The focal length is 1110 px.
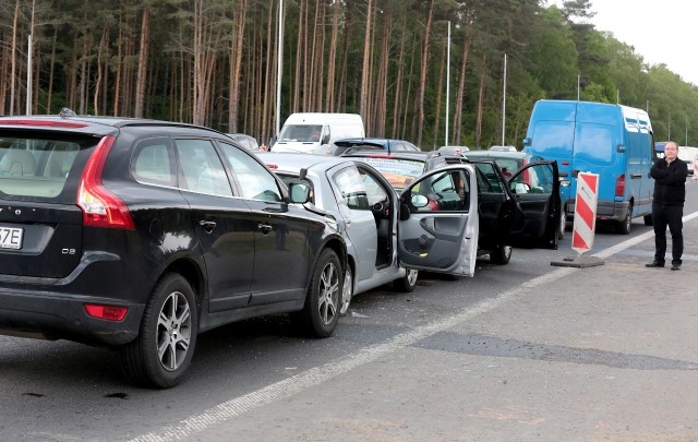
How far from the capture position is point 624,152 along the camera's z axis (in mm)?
21234

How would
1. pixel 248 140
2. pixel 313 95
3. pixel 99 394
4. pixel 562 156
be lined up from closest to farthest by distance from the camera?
pixel 99 394 < pixel 562 156 < pixel 248 140 < pixel 313 95

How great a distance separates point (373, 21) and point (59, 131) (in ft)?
228

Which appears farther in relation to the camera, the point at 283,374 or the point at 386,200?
the point at 386,200

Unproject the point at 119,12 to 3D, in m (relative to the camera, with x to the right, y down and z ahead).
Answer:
(-14.90, -13.52, 71.88)

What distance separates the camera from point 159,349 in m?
6.71

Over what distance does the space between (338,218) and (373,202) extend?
1504 mm

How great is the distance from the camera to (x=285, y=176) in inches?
400

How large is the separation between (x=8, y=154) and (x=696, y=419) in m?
4.33

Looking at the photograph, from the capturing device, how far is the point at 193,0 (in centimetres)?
7088

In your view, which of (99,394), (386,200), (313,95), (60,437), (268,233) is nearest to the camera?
(60,437)

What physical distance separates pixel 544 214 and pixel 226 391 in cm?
924

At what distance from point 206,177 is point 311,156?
3.35 metres

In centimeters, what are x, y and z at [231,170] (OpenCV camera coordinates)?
(-82, -35, 774)

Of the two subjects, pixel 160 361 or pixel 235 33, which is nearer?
pixel 160 361

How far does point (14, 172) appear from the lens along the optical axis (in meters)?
6.52

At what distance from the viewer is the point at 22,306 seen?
625 cm

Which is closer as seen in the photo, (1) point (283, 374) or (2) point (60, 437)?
(2) point (60, 437)

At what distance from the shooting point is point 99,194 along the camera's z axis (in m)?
6.27

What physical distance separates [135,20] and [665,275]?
6669 cm

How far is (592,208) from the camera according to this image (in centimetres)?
1602

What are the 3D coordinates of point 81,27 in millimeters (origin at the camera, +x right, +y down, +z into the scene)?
(-18078, -13034, 74750)

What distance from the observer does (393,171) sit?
13.7 m
